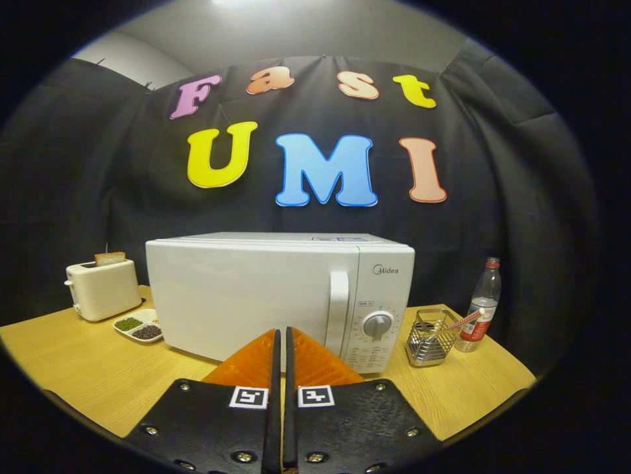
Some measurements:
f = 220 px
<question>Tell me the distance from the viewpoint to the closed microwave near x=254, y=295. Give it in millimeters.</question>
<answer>262</answer>
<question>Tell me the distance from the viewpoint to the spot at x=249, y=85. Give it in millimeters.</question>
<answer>722</answer>
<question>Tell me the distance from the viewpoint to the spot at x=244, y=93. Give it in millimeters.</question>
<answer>720</answer>
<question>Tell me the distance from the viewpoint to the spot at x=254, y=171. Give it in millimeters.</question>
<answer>709</answer>
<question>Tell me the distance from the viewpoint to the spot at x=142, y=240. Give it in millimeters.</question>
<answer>685</answer>
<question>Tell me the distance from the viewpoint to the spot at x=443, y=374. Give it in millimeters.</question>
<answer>246</answer>
